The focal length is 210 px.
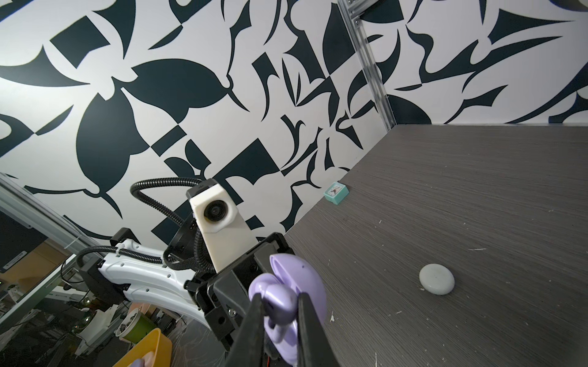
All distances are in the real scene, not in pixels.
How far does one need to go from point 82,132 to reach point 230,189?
15.46 inches

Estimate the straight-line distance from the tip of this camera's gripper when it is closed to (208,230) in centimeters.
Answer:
10.4

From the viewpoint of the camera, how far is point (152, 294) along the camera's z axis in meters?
0.396

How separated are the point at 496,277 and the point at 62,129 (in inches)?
36.44

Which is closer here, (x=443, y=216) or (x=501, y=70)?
(x=443, y=216)

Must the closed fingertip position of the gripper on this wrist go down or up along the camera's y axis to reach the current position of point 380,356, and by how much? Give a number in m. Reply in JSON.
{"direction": "down", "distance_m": 0.213}

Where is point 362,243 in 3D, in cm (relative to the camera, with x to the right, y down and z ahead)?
(20.2, 13.4, 51.1)

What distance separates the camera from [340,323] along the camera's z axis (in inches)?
16.10

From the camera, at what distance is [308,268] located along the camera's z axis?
0.120 metres

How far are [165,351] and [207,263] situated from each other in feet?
1.848

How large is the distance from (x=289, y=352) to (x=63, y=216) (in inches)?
28.36

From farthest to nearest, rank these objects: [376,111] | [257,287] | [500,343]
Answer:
[376,111] → [500,343] → [257,287]

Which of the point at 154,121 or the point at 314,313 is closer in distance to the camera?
the point at 314,313

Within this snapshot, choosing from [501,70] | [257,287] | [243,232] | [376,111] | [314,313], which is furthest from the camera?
[376,111]

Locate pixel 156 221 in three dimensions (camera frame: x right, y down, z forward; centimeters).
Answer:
(-37.5, 10.0, 62.3)

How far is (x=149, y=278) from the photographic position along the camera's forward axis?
0.359 metres

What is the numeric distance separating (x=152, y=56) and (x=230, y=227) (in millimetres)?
556

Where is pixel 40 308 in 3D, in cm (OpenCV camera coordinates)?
(-92.5, 44.2, 78.7)

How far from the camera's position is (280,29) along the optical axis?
2.055ft

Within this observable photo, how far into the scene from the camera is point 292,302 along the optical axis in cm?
8.8

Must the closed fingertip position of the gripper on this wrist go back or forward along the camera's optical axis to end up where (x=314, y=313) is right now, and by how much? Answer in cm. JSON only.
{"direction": "back", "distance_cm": 1.8}

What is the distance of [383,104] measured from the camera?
803mm

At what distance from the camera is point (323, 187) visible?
2.693ft

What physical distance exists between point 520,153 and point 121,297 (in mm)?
869

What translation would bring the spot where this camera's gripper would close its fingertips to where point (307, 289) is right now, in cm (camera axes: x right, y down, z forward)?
(1.5, 0.2, 1.7)

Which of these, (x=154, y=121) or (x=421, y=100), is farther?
(x=421, y=100)

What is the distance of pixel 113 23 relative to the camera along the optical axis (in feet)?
1.597
